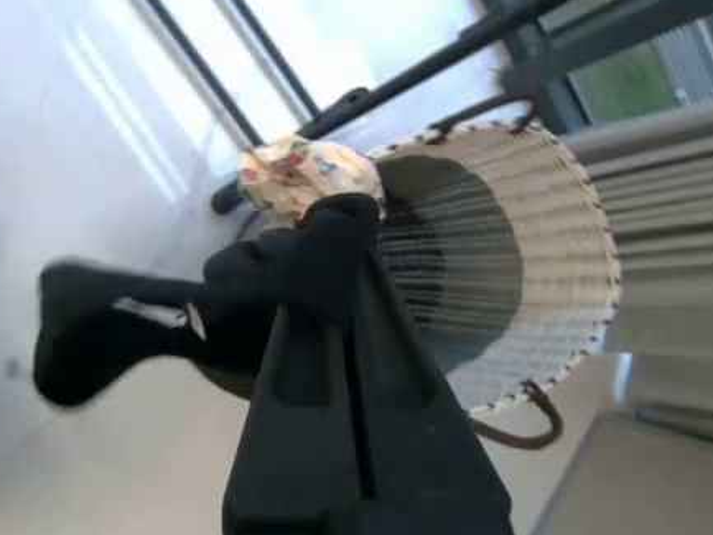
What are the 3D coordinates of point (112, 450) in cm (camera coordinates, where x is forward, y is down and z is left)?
(80.0, 28.9, 38.3)

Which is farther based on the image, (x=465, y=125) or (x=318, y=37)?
(x=318, y=37)

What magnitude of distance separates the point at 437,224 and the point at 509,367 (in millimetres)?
290

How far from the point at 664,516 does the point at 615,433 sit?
231 mm

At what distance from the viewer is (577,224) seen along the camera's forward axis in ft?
2.634

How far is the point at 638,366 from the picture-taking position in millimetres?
1503

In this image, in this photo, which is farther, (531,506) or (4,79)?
(531,506)

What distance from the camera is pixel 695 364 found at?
1.395m

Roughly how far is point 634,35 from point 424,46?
40.4 cm

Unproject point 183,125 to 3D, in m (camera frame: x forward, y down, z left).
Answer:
(0.879, -0.242, 0.295)

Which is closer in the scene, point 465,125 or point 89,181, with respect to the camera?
point 465,125

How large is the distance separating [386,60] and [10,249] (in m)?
0.815

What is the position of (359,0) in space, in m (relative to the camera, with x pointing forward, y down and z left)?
(1.101, -0.553, -0.006)

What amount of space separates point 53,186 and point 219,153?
0.282 m

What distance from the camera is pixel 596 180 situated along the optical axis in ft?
3.923

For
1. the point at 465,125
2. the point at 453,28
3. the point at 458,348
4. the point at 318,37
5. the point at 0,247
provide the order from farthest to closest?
the point at 453,28
the point at 318,37
the point at 458,348
the point at 0,247
the point at 465,125

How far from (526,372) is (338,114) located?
474 millimetres

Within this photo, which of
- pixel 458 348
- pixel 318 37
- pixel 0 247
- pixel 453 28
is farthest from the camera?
pixel 453 28

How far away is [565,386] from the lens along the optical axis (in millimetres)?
1438

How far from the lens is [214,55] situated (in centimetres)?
91.4

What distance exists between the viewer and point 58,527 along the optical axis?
0.751 metres

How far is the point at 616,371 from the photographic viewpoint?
155.2 cm

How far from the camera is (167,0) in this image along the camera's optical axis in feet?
2.848
